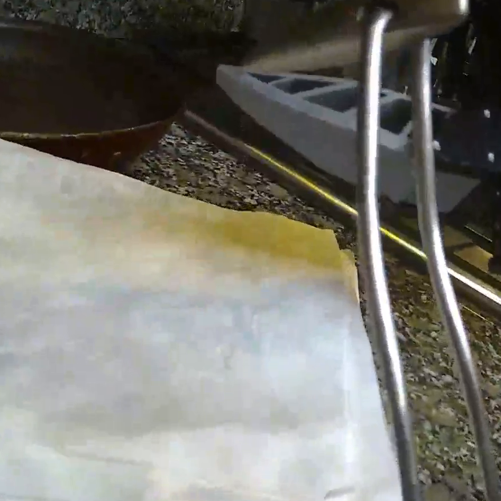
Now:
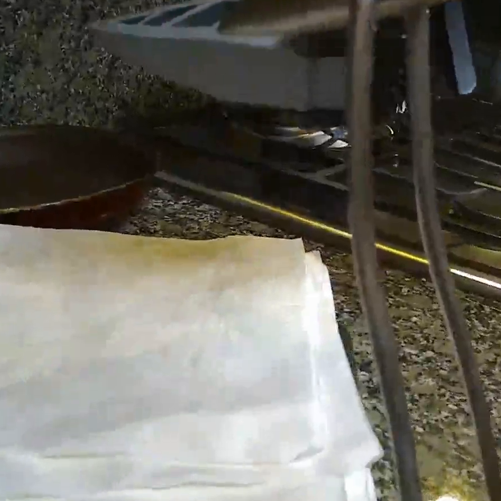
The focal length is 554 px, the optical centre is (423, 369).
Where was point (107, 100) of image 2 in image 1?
[124, 3]
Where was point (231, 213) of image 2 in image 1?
[249, 168]
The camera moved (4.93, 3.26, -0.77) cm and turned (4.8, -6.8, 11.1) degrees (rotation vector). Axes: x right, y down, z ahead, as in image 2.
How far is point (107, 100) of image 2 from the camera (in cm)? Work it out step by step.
Match in image 1: (124, 3)
Lens distortion: too large to triangulate
Depth by eye ≈ 54.5 cm
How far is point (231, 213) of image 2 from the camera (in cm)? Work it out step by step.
Match in image 1: (249, 168)
Lens distortion: too large to triangulate
Depth by eye ≈ 42.7 cm
